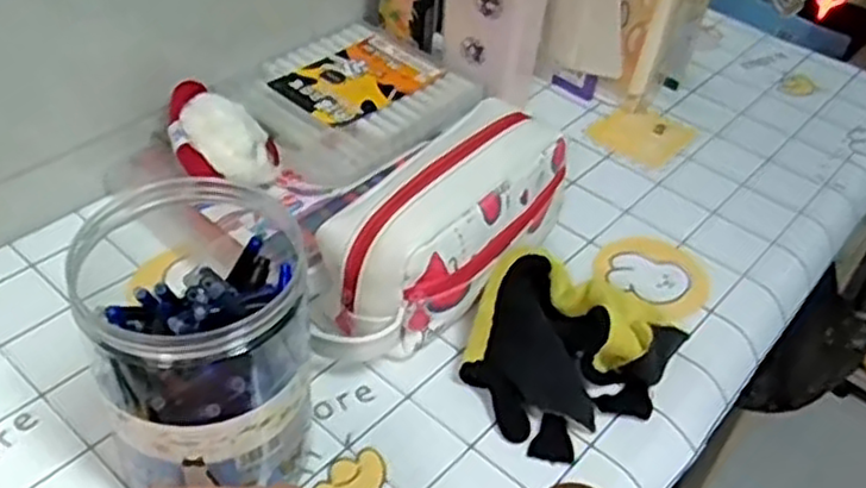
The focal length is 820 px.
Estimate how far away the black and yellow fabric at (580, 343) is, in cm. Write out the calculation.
Edges: (473, 318), (653, 410)
Actual size ≈ 12.2 cm
Size in the image = √((653 - 473)² + (410 - 318)²) = 202 px
Distance = focal length · actual size / size in the image = 820 · 12.2 / 202 = 49.5 cm
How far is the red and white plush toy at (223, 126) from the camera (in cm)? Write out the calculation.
Edges: (167, 137), (273, 137)
Actual size ≈ 7.1 cm
Size in the image = 273 - 167 = 106 px
Distance = focal length · actual size / size in the image = 820 · 7.1 / 106 = 54.9 cm
